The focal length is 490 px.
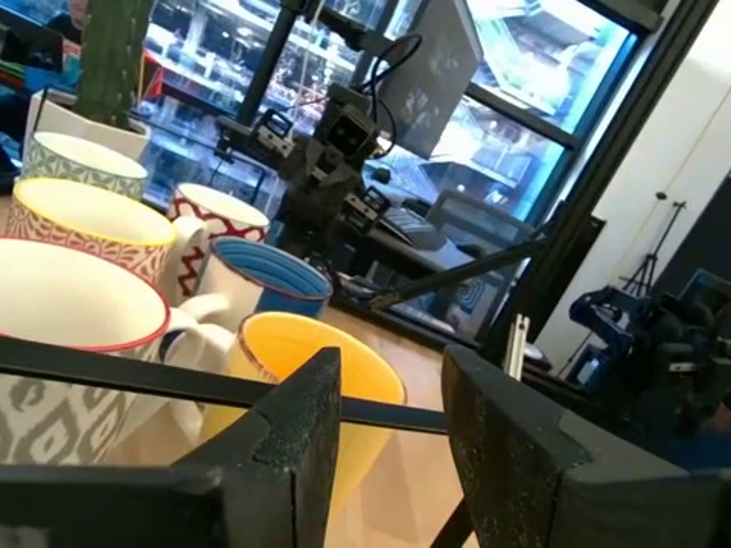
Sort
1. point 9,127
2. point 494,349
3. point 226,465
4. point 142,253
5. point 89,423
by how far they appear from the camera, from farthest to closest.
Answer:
point 9,127 → point 494,349 → point 142,253 → point 89,423 → point 226,465

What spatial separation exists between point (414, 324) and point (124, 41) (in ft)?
1.966

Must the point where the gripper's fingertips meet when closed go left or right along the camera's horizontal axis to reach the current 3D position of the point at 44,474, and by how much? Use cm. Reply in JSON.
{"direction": "left", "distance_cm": 2.8}

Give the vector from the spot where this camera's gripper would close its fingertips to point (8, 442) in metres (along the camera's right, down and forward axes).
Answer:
(-0.122, 0.035, 0.045)

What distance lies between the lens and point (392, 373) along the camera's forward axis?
0.256 m

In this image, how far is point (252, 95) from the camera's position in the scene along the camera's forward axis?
4.779 ft

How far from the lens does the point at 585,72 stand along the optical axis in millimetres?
3607

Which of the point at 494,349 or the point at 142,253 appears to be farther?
the point at 494,349

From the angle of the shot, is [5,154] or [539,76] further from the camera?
[539,76]

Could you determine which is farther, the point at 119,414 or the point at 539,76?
the point at 539,76

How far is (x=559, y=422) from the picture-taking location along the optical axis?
0.070 m

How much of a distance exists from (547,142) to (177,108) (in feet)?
8.672

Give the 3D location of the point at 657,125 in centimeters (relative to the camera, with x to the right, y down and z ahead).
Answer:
(197.5, -100.7, 341.5)

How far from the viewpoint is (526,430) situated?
0.068 meters

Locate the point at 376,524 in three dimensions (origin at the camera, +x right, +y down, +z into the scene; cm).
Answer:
(0.9, 19.1, 37.3)

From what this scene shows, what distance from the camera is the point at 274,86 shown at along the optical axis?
1503 millimetres

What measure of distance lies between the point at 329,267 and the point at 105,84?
1.330 ft

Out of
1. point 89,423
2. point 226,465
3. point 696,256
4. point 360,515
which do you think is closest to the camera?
point 226,465

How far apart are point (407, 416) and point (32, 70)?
220.4 centimetres

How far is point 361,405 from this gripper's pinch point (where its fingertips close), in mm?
38

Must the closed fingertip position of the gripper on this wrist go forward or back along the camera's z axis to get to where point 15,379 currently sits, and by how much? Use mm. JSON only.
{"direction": "forward", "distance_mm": 37}

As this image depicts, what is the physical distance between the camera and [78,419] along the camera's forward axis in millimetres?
165

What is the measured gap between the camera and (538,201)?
3.749 m

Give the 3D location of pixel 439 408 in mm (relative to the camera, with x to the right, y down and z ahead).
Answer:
(93, 170, 625)

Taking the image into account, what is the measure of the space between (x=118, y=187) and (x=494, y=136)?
141.42 inches

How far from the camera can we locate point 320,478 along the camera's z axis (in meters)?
0.076

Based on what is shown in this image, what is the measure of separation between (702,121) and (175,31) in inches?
139.62
